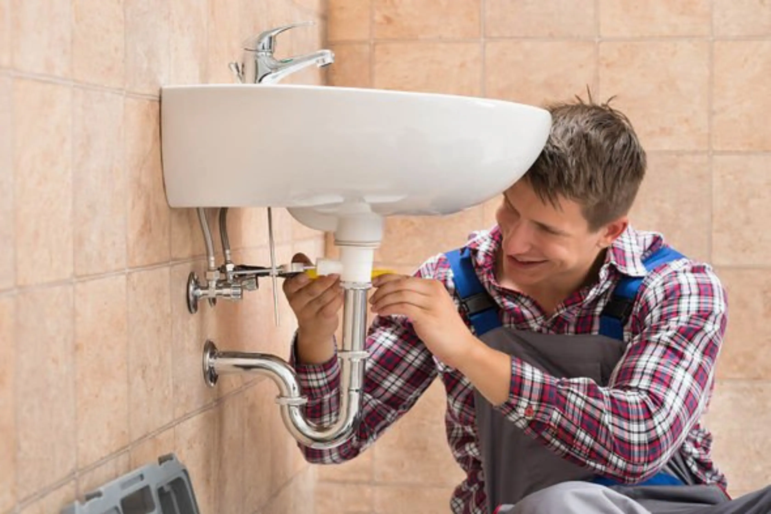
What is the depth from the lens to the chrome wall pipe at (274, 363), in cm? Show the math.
Edge pixels: (202, 356), (367, 356)
Physical size parallel to the image plane ≈ 22.3 cm
Size in the image = 367 - 202 = 165 px
Focal length ≈ 1730 px
Depth = focal length × physical size / size in the image = 1730 × 22.3 / 165 = 233.8 cm
